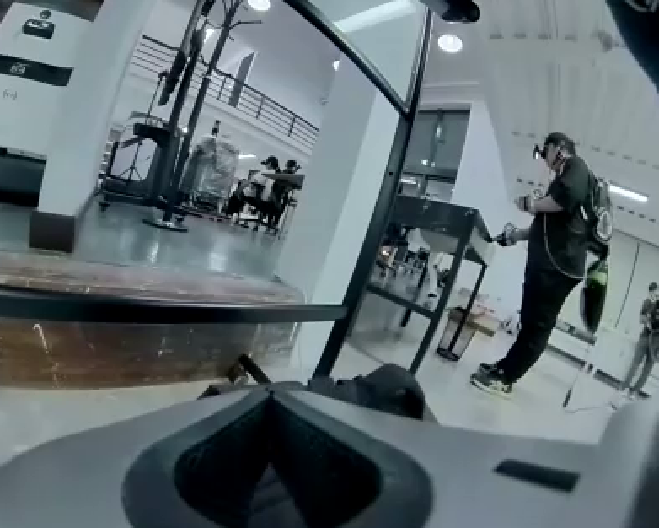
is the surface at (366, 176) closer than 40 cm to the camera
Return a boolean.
False

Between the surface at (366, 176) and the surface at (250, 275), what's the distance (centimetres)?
I'd say 55.5 cm.

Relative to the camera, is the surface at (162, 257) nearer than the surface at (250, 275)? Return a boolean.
True

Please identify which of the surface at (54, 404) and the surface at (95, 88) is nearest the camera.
Should be the surface at (54, 404).

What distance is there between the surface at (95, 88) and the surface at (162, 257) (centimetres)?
roughly 56.5 cm

